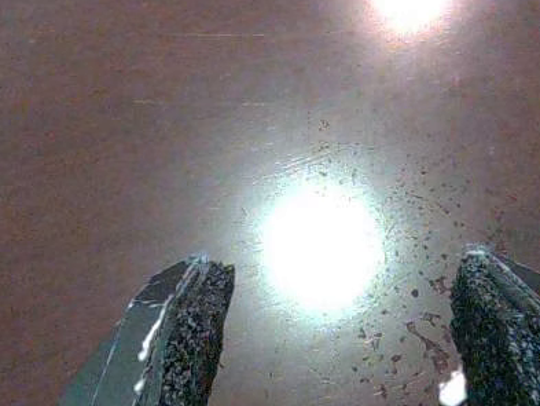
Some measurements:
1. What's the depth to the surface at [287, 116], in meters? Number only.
0.192
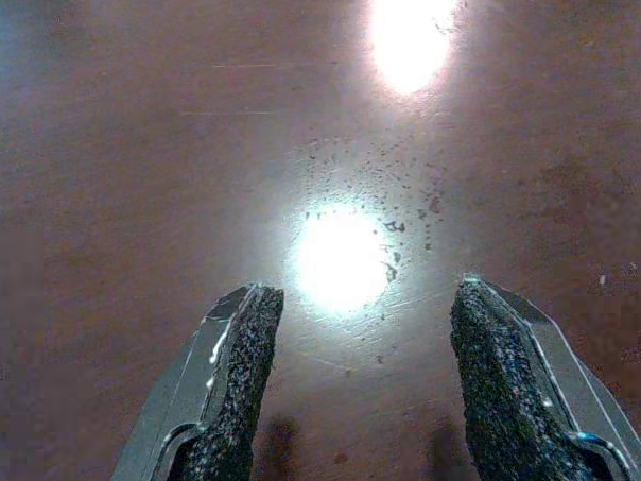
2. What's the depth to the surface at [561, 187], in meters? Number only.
0.180
